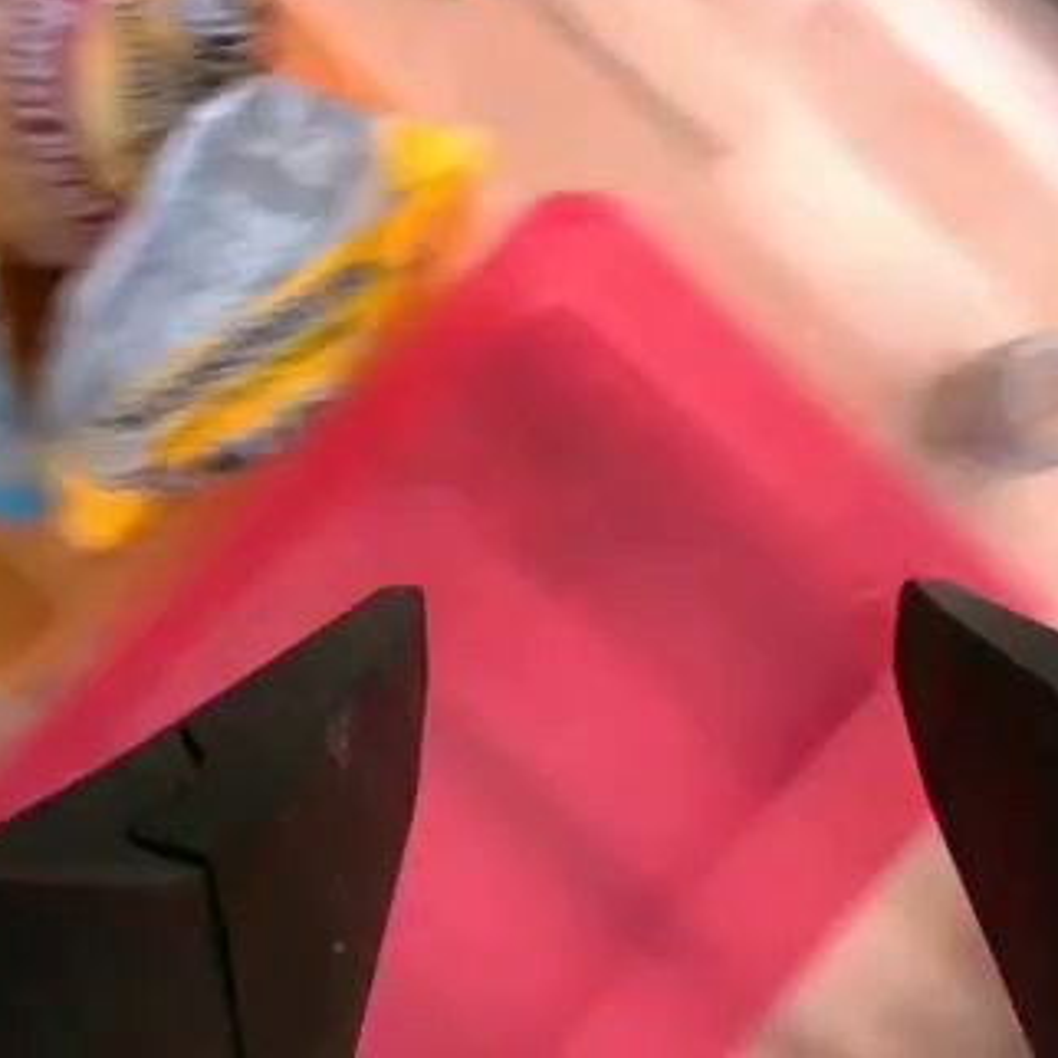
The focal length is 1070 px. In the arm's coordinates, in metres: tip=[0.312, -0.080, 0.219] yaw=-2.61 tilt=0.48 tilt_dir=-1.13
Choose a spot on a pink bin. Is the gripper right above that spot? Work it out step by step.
Pink bin: pixel (625, 602)
Where the gripper would land: (586, 614)
Error right in the picture ≈ 0.013 m
Error up in the picture ≈ 0.004 m
Picture right, in the arm's axes = (cos(yaw), sin(yaw)) = (cos(-2.61), sin(-2.61)) = (-0.862, -0.507)
Picture up, in the arm's axes = (-sin(yaw), cos(yaw)) = (0.507, -0.862)
Move = error right · picture right + error up · picture up = 0.013 · (-0.862, -0.507) + 0.004 · (0.507, -0.862) = (-0.009, -0.010) m
Target = tip + move = (0.312, -0.080) + (-0.009, -0.010) = (0.303, -0.090) m
Length of the move = √((-0.009)² + (-0.010)²) = 0.013 m
Lined up (within 0.02 m)? 0.013 < 0.02, so yes
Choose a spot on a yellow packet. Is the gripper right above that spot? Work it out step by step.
Yellow packet: pixel (244, 287)
Where the gripper would land: (586, 614)
Error right in the picture ≈ -0.087 m
Error up in the picture ≈ 0.080 m
Picture right, in the arm's axes = (cos(yaw), sin(yaw)) = (cos(-2.61), sin(-2.61)) = (-0.862, -0.507)
Picture up, in the arm's axes = (-sin(yaw), cos(yaw)) = (0.507, -0.862)
Move = error right · picture right + error up · picture up = -0.087 · (-0.862, -0.507) + 0.080 · (0.507, -0.862) = (0.116, -0.025) m
Target = tip + move = (0.312, -0.080) + (0.116, -0.025) = (0.428, -0.105) m
Length of the move = √(0.116² + (-0.025)²) = 0.119 m
Lined up (within 0.02 m)? 0.119 ≥ 0.02, so no
